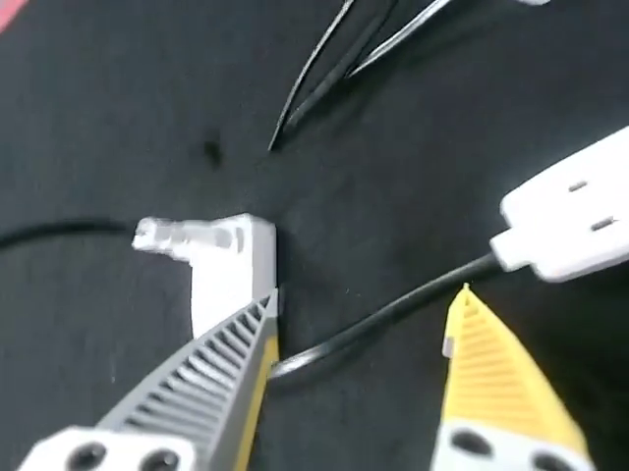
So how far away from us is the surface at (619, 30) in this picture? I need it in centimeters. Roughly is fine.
14 centimeters
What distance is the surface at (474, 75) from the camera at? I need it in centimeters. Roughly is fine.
16 centimeters
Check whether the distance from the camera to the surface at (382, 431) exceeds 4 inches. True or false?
True
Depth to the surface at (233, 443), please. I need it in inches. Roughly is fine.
3 inches
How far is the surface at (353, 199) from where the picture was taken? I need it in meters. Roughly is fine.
0.17 meters
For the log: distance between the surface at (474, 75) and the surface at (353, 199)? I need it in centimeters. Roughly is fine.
6 centimeters
